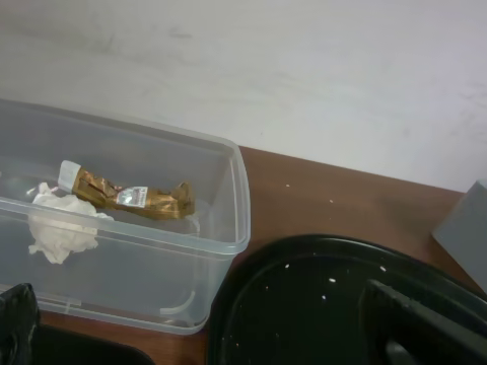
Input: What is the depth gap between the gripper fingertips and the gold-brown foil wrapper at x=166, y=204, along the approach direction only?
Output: 24.3 cm
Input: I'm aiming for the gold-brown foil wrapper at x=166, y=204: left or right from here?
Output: left
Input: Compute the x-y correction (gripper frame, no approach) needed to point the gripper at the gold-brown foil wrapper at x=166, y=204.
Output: 3.6 cm to the left and 10.7 cm down
